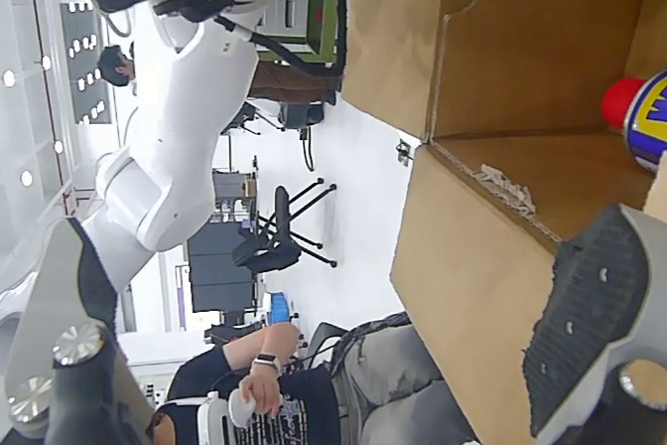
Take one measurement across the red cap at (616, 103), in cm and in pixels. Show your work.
True span ≈ 3.1 cm
Edge pixels: (608, 122), (629, 78)
Span in pixels = sqrt((629 - 608)^2 + (122 - 78)^2) = 49 px
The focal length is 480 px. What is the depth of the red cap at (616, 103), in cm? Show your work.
Distance from the camera = focal length * true span / span in pixels = 480 * 3.1 / 49 = 30.4 cm
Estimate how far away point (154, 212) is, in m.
0.407
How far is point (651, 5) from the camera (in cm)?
31.6
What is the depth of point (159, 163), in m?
0.383
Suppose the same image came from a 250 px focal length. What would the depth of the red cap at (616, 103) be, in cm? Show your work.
Distance from the camera = focal length * true span / span in pixels = 250 * 3.1 / 49 = 15.8 cm
